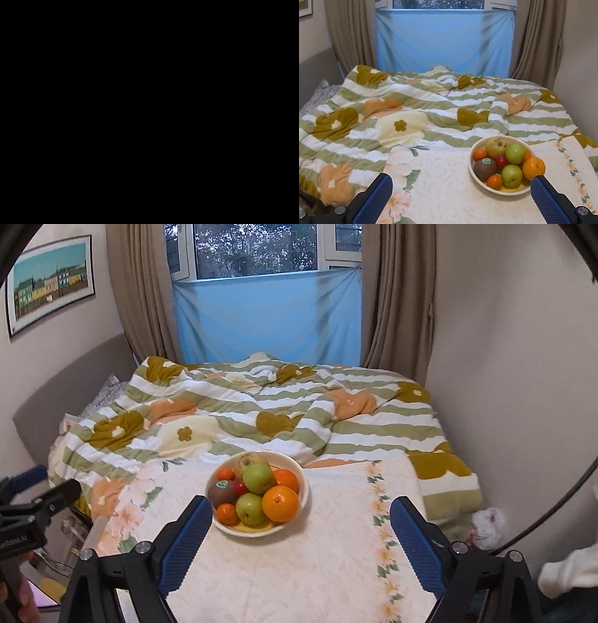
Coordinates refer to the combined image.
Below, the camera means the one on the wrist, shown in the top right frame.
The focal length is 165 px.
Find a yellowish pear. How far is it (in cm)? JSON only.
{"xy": [497, 147], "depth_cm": 42.1}
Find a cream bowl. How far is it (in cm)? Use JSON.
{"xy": [479, 181], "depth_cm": 36.7}
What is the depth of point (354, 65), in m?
1.24
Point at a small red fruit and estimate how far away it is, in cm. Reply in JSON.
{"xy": [501, 161], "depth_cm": 39.4}
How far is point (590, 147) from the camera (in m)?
0.61
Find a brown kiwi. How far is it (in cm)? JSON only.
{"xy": [484, 169], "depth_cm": 38.5}
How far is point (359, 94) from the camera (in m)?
0.93
